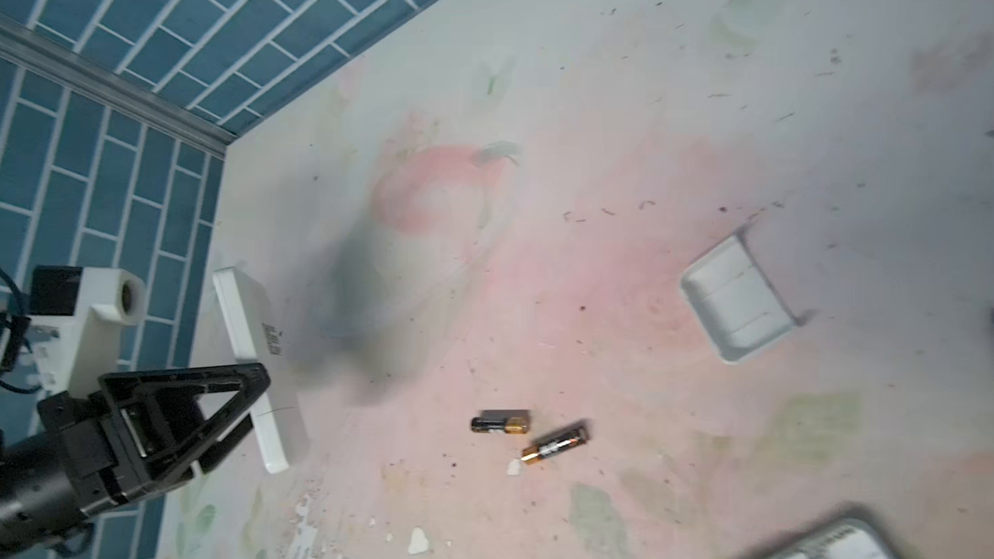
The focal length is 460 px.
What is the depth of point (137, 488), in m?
0.250
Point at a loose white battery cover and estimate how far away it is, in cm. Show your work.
Pixel: (741, 299)
Endpoints: (706, 252), (766, 344)
Apparent size = √((766 − 706)² + (344 − 252)²) = 110 px
Actual size ≈ 5.5 cm
Depth = focal length × actual size ÷ apparent size = 460 × 5.5 ÷ 110 = 23.0 cm
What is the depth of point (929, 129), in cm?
20.6
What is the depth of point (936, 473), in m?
0.185
